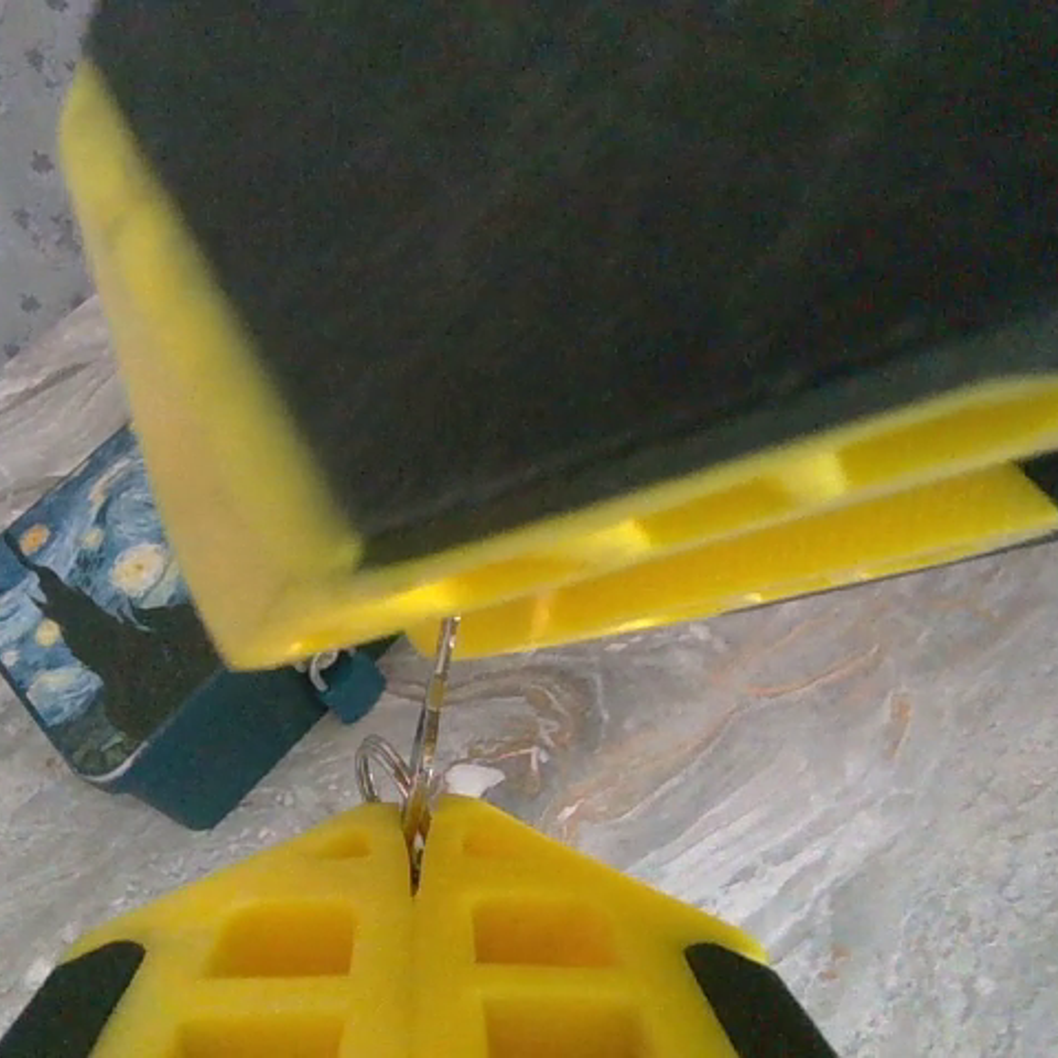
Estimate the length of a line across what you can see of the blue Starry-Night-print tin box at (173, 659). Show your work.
Actual span: about 14.5 cm
Opposite edges: (11, 525), (286, 753)
Span in pixels = sqrt((286 - 11)^2 + (753 - 525)^2) = 357 px
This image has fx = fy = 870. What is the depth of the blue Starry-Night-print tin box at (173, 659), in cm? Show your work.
Depth = focal length * actual span / span in pixels = 870 * 14.5 / 357 = 35.3 cm
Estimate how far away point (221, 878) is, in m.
0.074
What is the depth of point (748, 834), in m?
0.287
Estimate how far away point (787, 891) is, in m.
0.275
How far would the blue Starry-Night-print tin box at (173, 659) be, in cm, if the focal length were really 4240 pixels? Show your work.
Depth = focal length * actual span / span in pixels = 4240 * 14.5 / 357 = 172.2 cm
